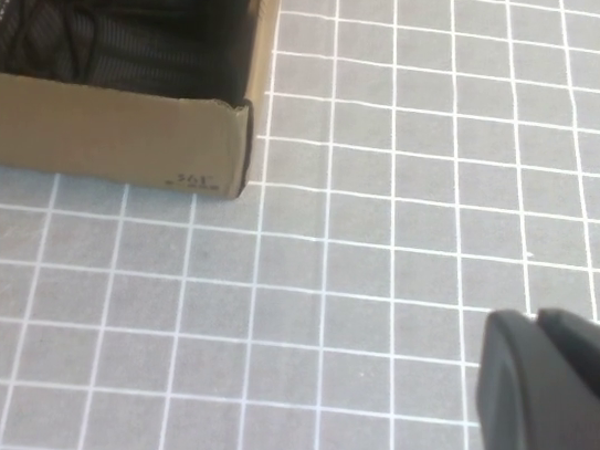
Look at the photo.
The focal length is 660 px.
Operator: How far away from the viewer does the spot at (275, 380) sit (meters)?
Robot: 0.429 m
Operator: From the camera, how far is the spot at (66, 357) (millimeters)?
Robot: 416 mm
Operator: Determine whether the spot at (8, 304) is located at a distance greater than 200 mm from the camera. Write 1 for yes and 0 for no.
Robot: 1
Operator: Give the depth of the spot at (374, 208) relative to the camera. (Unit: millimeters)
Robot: 488 mm
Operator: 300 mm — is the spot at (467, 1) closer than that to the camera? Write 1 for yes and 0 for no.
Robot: 0
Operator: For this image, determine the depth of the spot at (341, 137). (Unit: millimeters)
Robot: 508 mm
